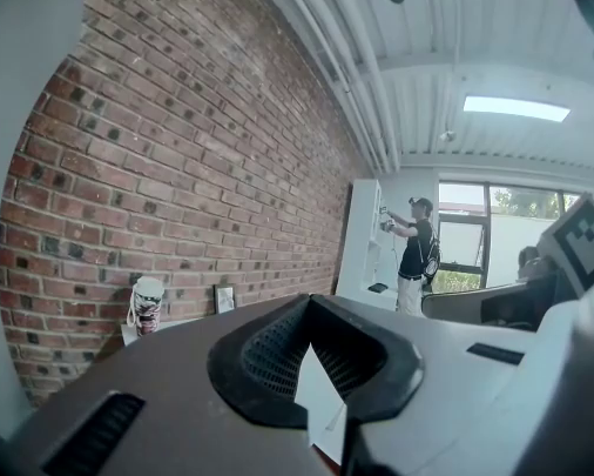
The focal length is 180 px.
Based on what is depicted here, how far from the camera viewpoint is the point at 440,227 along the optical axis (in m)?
2.502

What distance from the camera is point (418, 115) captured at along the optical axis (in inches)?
64.64

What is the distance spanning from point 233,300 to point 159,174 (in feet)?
1.943

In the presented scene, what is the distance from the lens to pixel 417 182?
8.231ft

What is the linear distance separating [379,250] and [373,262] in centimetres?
27.2

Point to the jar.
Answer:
[144, 303]

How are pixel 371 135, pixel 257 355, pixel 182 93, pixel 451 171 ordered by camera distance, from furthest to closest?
pixel 451 171, pixel 371 135, pixel 182 93, pixel 257 355

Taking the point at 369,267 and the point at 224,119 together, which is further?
the point at 369,267

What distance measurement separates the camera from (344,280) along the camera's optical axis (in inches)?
69.66

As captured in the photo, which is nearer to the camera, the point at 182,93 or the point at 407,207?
the point at 182,93

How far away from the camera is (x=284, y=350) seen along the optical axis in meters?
0.092

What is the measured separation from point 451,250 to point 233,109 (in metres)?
3.469

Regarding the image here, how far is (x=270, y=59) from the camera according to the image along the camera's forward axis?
673 millimetres

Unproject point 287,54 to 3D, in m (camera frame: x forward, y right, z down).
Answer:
(0.748, -0.078, -1.124)

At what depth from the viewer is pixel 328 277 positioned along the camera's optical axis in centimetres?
174.3

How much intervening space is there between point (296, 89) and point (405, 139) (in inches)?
86.61

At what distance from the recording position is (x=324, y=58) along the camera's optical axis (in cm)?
100.4

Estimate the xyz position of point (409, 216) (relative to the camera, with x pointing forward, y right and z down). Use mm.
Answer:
(2540, 1809, -299)
